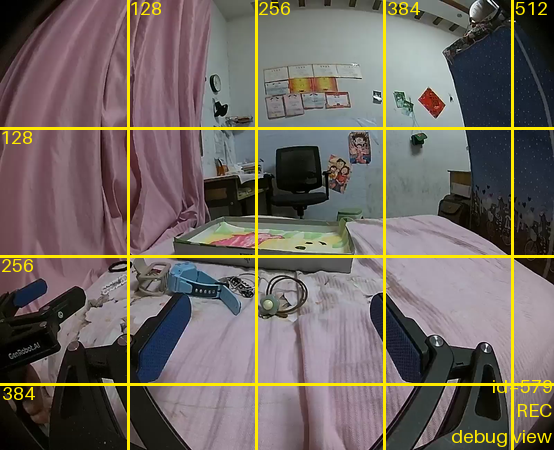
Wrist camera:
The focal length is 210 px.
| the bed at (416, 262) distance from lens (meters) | 0.330 |
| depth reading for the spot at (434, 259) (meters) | 0.332 |
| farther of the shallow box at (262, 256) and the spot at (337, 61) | spot at (337, 61) |
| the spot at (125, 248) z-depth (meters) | 0.603 |
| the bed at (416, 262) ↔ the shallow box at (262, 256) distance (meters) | 0.279 |
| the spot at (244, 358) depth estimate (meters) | 0.162 |
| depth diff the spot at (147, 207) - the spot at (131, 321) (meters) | 0.665 |
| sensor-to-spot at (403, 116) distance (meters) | 1.882 |
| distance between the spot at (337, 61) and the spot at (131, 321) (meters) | 2.818 |
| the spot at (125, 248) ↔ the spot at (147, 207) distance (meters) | 0.306 |
